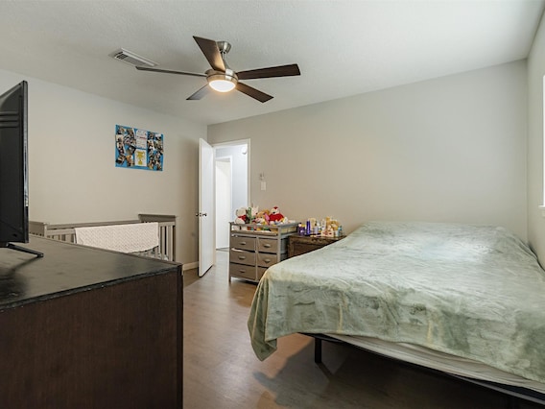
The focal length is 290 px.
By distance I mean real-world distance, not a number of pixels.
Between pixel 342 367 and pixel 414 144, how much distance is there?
8.17 ft

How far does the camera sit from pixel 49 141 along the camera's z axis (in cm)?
338

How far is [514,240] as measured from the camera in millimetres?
2479

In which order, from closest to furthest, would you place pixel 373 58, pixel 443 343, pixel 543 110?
pixel 443 343
pixel 543 110
pixel 373 58

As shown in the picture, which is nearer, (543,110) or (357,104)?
(543,110)

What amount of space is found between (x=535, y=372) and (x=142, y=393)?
57.0 inches

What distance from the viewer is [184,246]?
15.6 ft

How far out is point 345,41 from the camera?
2427 mm

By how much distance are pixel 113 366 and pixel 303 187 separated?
3582mm

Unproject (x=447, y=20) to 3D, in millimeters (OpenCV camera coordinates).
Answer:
(1288, -1350, 2143)

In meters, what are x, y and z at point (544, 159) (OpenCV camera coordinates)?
(1.97, -0.32, 2.10)

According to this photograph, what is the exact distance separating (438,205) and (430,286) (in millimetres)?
1908

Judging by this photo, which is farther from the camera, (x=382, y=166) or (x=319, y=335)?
(x=382, y=166)

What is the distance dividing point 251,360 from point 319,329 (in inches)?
26.5

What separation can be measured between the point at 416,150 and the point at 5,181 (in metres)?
3.46

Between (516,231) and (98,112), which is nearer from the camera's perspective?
(516,231)

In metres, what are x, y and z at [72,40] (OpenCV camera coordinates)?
(-1.66, -1.36, 2.47)

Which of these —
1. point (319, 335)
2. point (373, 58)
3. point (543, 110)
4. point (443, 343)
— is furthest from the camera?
point (373, 58)

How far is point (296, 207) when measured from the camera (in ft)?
14.0

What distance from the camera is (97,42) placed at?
8.19ft

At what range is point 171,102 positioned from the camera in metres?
4.02

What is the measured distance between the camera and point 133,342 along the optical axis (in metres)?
0.81

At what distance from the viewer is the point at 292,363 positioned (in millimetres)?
2055
